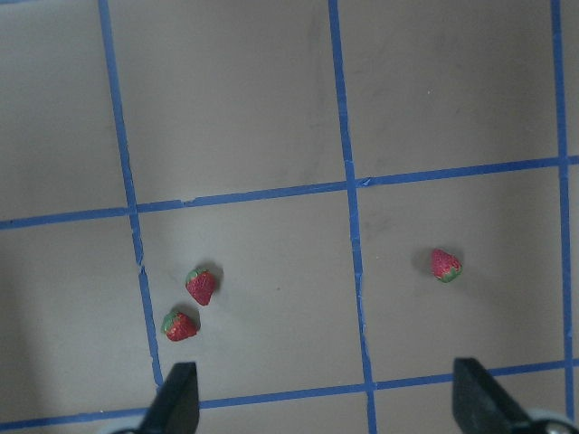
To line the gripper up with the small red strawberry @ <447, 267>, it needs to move 151 millimetres right.
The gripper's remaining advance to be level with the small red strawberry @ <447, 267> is 287 millimetres.
